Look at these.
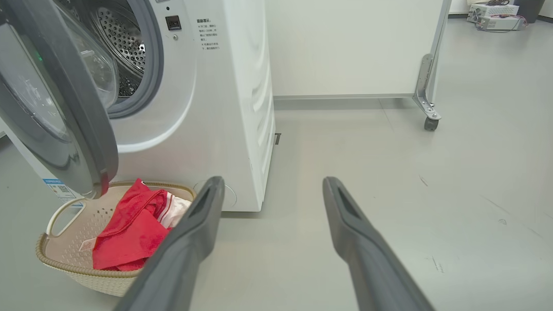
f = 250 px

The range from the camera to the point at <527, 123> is thirty-eight inches.
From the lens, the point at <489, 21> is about ninety-one inches away.
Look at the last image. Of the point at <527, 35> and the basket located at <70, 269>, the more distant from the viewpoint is the point at <527, 35>.
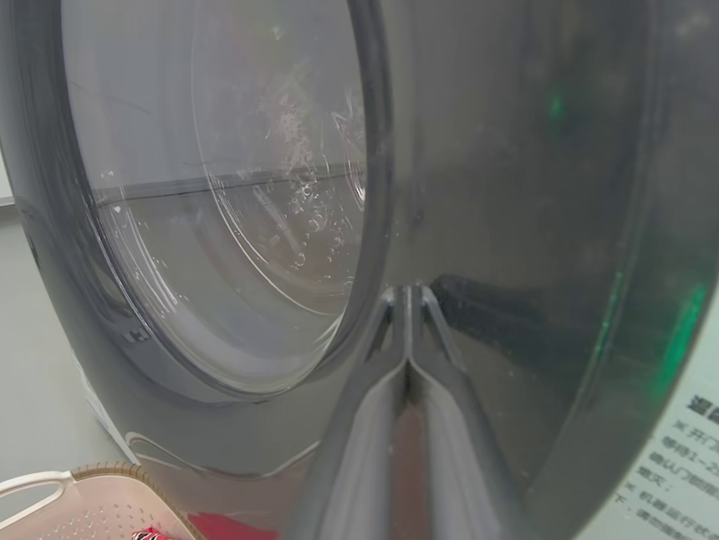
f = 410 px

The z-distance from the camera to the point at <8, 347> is twenty-eight inches.
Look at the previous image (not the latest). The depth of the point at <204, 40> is fifteen inches.
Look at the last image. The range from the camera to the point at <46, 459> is twenty-two inches.
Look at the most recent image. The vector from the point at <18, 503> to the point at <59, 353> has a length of sixteen inches.
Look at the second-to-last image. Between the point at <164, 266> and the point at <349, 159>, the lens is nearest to the point at <164, 266>.
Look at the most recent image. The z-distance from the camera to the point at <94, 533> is sixteen inches.
